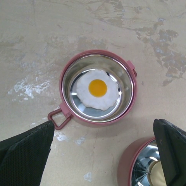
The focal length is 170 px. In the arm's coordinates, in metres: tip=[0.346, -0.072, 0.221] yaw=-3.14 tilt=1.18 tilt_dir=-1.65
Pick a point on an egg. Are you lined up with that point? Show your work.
Egg: pixel (98, 89)
Spot straight below the gripper: (90, 138)
Offset right in the image ≈ 0.010 m
Offset up in the image ≈ 0.102 m
Image right, in the arm's axes = (cos(yaw), sin(yaw)) = (cos(-3.14), sin(-3.14)) = (-1.000, -0.002)
Image up, in the arm's axes = (-sin(yaw), cos(yaw)) = (0.002, -1.000)
Move = offset right × image right + offset up × image up = 0.010 × (-1.000, -0.002) + 0.102 × (0.002, -1.000) = (-0.010, -0.102) m
New position = tip + move = (0.346, -0.072) + (-0.010, -0.102) = (0.336, -0.174) m
Length of the move = √((-0.010)² + (-0.102)²) = 0.102 m
Lined up (within 0.02 m)? 0.102 ≥ 0.02, so no
